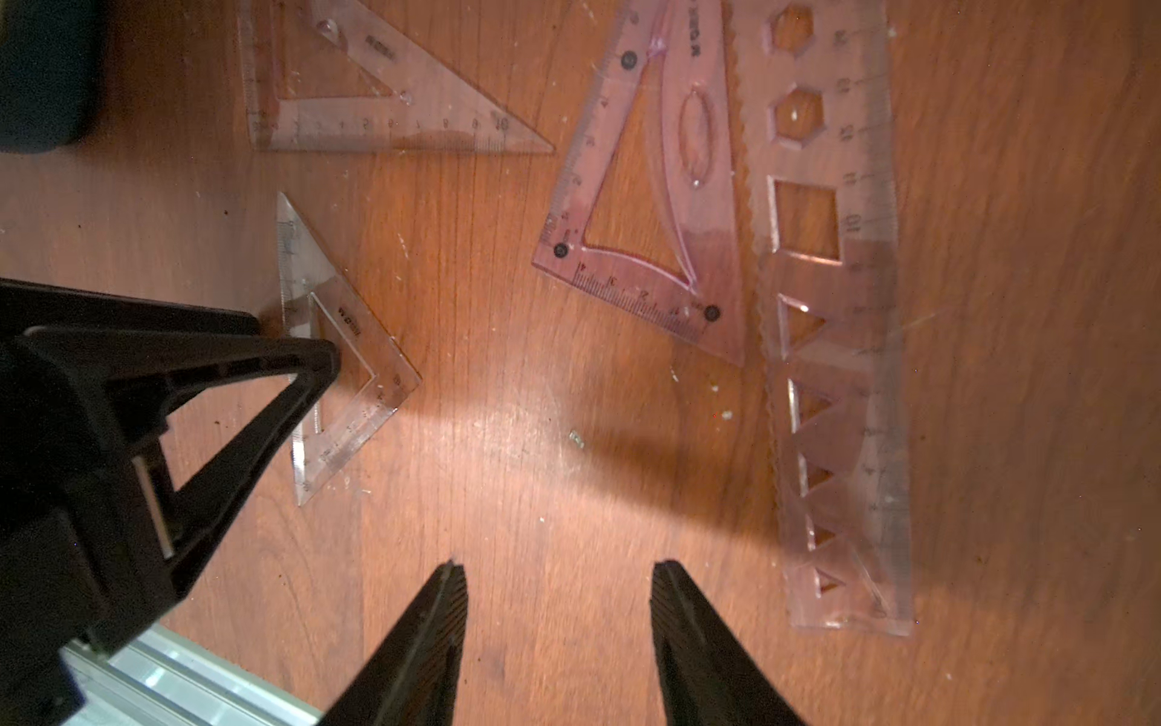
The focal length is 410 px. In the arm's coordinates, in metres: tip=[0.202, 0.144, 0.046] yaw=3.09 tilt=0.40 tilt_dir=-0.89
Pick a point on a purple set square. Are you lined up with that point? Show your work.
Purple set square: at (714, 264)
Going straight down, the gripper lands at: (602, 504)
Offset right in the picture: about 0.029 m
Offset up in the picture: about 0.072 m
Picture right, in the arm's axes = (cos(yaw), sin(yaw)) = (cos(3.09), sin(3.09)) = (-0.999, 0.052)
Picture up, in the arm's axes = (-sin(yaw), cos(yaw)) = (-0.052, -0.999)
Move = offset right * picture right + offset up * picture up = 0.029 * (-0.999, 0.052) + 0.072 * (-0.052, -0.999) = (-0.033, -0.070) m
Target = tip + move = (0.202, 0.144) + (-0.033, -0.070) = (0.169, 0.074) m
Distance to move = sqrt((-0.033)^2 + (-0.070)^2) = 0.077 m
Lined up (within 0.02 m)? 0.077 >= 0.02, so no
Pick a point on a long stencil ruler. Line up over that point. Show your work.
Long stencil ruler: at (872, 377)
Going straight down, the gripper lands at: (602, 504)
Offset right in the picture: about 0.071 m
Offset up in the picture: about 0.044 m
Picture right, in the arm's axes = (cos(yaw), sin(yaw)) = (cos(3.09), sin(3.09)) = (-0.999, 0.052)
Picture up, in the arm's axes = (-sin(yaw), cos(yaw)) = (-0.052, -0.999)
Move = offset right * picture right + offset up * picture up = 0.071 * (-0.999, 0.052) + 0.044 * (-0.052, -0.999) = (-0.073, -0.040) m
Target = tip + move = (0.202, 0.144) + (-0.073, -0.040) = (0.129, 0.104) m
Distance to move = sqrt((-0.073)^2 + (-0.040)^2) = 0.083 m
Lined up before moving (within 0.02 m)? 0.083 >= 0.02, so no
